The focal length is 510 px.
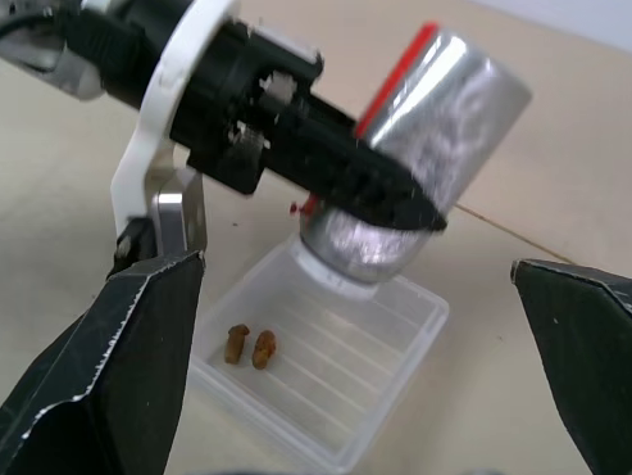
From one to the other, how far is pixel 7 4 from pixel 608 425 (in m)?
0.204

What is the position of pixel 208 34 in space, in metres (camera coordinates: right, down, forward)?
(-0.034, -0.065, 0.159)

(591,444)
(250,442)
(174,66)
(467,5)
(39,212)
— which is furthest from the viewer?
(467,5)

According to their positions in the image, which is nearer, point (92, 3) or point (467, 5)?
point (92, 3)

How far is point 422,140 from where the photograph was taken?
188mm

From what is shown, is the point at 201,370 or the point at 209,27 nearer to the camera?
the point at 209,27

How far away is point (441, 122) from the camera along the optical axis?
18.5 cm

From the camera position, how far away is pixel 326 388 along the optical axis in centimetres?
25.9

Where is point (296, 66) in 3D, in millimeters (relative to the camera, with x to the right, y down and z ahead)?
(-7, -60, 176)

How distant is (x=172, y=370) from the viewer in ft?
0.275

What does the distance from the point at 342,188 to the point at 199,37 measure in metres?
0.070

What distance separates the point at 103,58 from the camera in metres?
0.159

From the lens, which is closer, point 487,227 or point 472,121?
point 472,121

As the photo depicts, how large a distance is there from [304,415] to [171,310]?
0.181 meters

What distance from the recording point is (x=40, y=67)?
17.6cm

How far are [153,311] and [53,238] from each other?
276mm

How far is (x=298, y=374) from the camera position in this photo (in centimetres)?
26.4

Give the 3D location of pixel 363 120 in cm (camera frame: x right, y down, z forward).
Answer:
(1.9, -4.6, 19.9)

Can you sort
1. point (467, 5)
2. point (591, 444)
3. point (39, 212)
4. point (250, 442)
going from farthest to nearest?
point (467, 5) > point (39, 212) > point (250, 442) > point (591, 444)

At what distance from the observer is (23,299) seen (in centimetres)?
28.1

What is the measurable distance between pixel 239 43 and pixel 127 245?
78mm

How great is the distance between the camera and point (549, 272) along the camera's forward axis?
0.091 meters

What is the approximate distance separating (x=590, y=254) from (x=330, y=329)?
0.192 metres
